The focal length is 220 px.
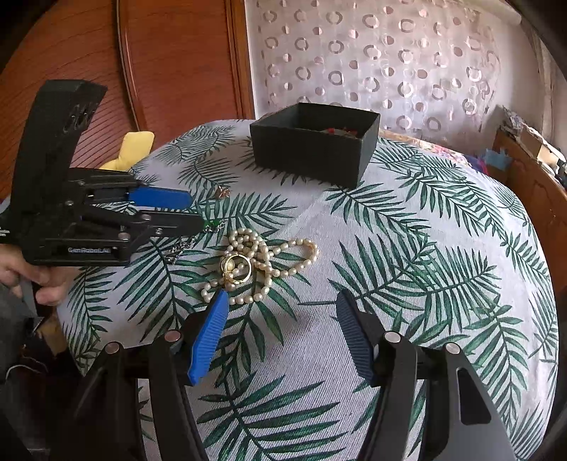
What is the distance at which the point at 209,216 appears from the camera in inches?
8.05

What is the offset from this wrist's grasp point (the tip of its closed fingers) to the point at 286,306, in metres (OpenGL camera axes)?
(0.002, -0.007, -0.007)

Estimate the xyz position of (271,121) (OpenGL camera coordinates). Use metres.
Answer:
(-0.013, 0.151, -0.252)

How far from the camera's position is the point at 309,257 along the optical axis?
0.519 ft

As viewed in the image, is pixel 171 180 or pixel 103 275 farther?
pixel 171 180

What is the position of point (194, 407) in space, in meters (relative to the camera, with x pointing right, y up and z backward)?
(-0.051, -0.098, -0.091)

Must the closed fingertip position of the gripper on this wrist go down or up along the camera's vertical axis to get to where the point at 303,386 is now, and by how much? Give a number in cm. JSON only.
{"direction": "down", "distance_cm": 4.5}

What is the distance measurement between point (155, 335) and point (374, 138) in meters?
0.305

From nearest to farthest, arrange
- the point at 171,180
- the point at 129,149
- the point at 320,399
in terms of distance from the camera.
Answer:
the point at 320,399, the point at 171,180, the point at 129,149

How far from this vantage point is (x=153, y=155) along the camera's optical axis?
35.8 cm

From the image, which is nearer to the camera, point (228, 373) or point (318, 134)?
point (228, 373)

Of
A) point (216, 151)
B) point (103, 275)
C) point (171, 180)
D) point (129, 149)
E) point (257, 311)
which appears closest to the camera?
point (257, 311)

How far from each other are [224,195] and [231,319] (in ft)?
0.458

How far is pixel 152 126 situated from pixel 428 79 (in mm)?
2066

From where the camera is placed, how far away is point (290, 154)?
225mm

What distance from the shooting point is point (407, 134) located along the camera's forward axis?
1.624 metres

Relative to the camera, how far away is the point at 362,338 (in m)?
0.075

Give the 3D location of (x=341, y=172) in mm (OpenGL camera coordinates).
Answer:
(60, 68, -209)

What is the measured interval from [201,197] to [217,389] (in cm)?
19.3

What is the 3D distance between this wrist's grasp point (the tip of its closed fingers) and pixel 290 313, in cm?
1.2

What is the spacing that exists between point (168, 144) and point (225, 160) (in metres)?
0.211

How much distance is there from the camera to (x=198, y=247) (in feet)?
0.583

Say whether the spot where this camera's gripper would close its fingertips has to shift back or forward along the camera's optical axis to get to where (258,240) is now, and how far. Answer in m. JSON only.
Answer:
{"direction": "forward", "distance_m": 0.039}

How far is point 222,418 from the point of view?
88 mm

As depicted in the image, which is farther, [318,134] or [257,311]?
[318,134]

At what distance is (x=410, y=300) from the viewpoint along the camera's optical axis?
0.128 m

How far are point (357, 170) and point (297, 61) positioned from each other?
7.060ft
